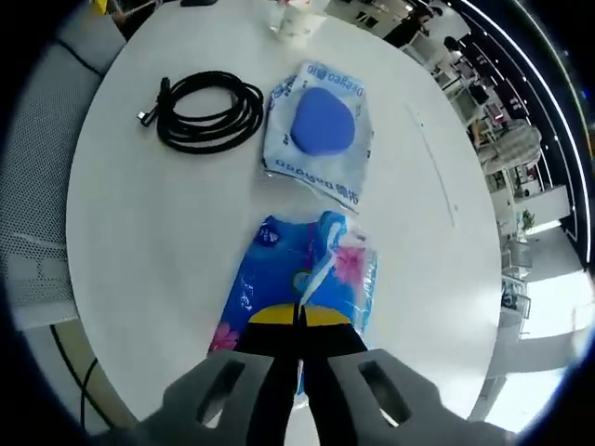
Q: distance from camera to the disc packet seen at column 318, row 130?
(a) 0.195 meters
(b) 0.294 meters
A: (a) 0.195 meters
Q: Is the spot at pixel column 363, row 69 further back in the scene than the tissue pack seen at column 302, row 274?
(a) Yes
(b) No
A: (a) Yes
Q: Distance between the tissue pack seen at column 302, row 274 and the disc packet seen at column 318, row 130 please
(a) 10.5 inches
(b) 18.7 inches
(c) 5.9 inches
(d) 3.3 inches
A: (c) 5.9 inches
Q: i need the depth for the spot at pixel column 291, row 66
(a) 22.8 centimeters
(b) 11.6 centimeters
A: (a) 22.8 centimeters
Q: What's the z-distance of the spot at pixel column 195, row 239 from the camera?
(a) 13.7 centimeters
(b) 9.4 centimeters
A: (a) 13.7 centimeters
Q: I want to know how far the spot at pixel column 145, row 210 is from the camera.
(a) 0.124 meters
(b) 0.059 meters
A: (a) 0.124 meters
